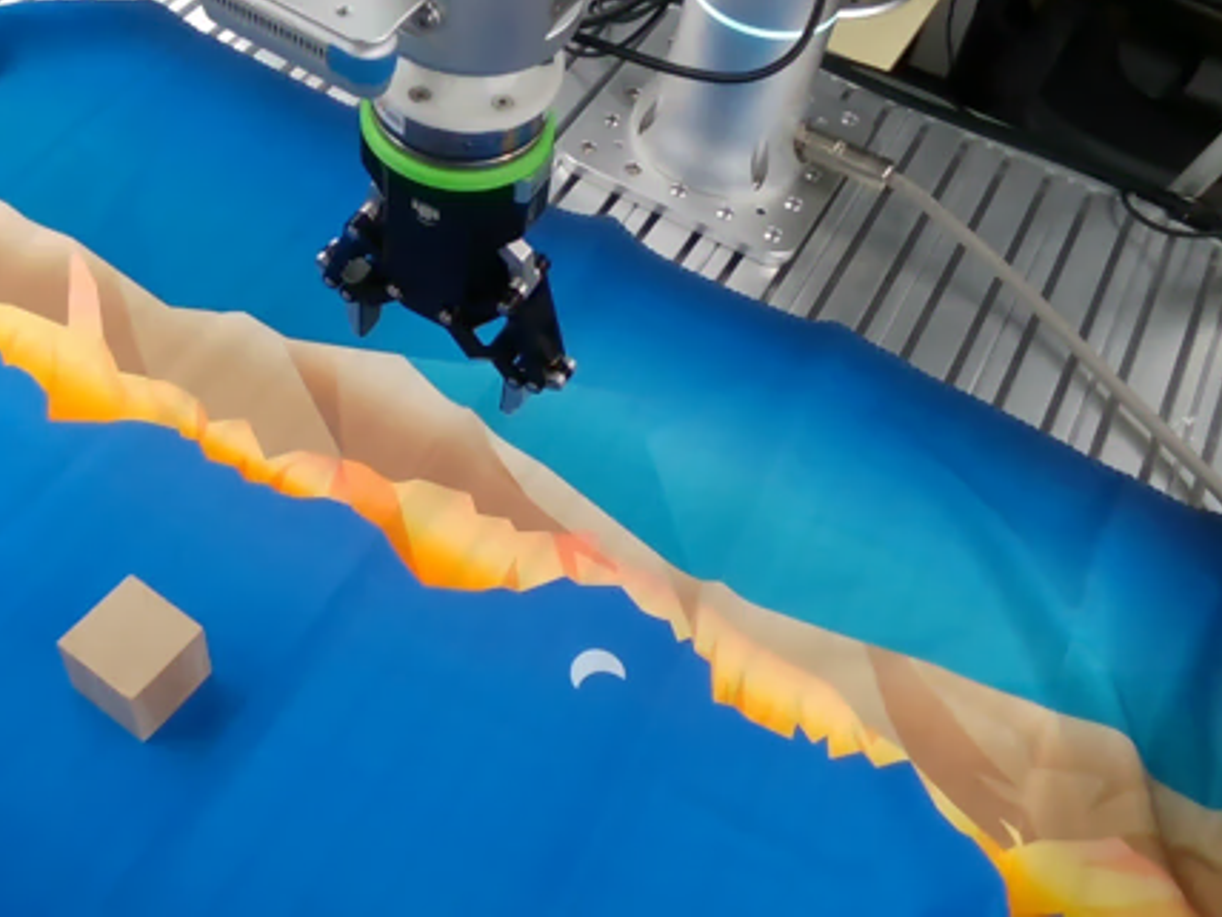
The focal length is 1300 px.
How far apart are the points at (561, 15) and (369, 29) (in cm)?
7.9
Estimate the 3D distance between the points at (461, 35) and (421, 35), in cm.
1.7
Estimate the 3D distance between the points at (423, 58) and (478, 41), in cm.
2.5
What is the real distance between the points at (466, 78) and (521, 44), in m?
0.026
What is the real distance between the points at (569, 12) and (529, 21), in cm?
2.3
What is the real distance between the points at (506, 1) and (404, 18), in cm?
4.3
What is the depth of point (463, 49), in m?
0.511
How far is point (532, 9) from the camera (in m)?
0.502
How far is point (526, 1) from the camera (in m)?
0.497
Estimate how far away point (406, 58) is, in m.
0.521
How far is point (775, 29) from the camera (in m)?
1.016
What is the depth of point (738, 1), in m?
1.007
